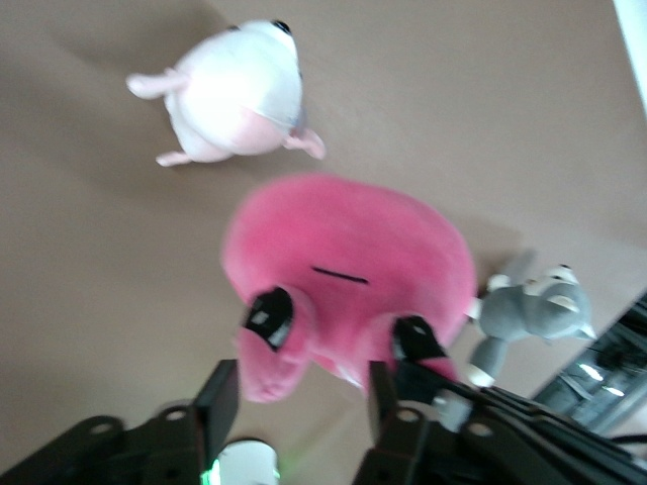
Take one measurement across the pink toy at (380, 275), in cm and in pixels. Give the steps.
Real size ≈ 14.8 cm
Endpoints: (239, 295), (471, 263)
Size in the image = √((471 − 239)² + (295 − 263)²) = 234 px
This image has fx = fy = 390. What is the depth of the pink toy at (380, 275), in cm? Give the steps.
Depth = focal length × real size / size in the image = 390 × 14.8 / 234 = 24.7 cm
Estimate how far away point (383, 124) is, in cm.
52.8
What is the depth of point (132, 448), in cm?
10.7
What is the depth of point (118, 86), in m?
0.40
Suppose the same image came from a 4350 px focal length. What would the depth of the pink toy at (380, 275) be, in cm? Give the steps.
Depth = focal length × real size / size in the image = 4350 × 14.8 / 234 = 275.1 cm
